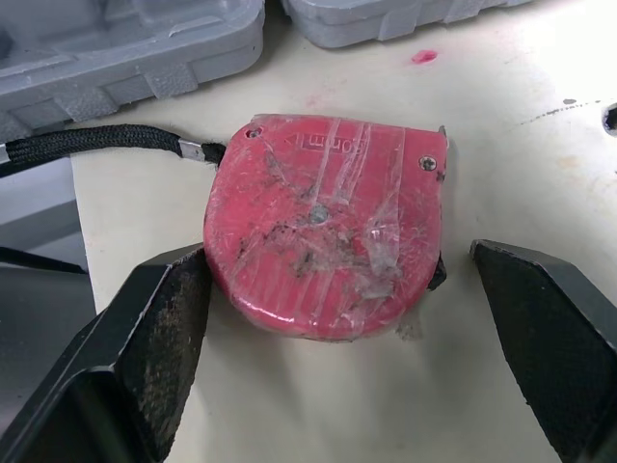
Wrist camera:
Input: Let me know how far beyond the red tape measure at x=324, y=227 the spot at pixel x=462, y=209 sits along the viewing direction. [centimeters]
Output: 2.7 centimetres
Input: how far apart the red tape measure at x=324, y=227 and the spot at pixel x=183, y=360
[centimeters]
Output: 4.2 centimetres
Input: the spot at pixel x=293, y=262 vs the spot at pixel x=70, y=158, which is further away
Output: The spot at pixel x=70, y=158
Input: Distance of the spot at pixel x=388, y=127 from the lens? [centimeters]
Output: 10.0 centimetres
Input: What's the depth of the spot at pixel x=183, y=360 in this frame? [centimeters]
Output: 7.9 centimetres
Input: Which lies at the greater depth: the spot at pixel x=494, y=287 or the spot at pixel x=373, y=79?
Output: The spot at pixel x=373, y=79
